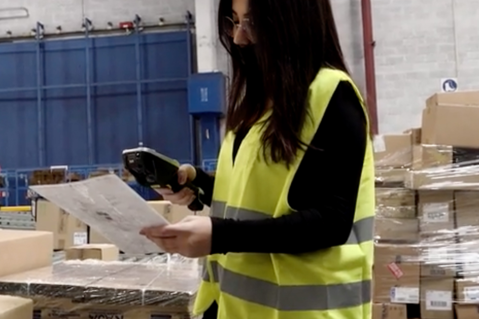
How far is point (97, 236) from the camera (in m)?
4.285
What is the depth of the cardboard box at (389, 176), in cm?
326.2
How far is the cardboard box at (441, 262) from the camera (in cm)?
313.1
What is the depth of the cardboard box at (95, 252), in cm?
272.3
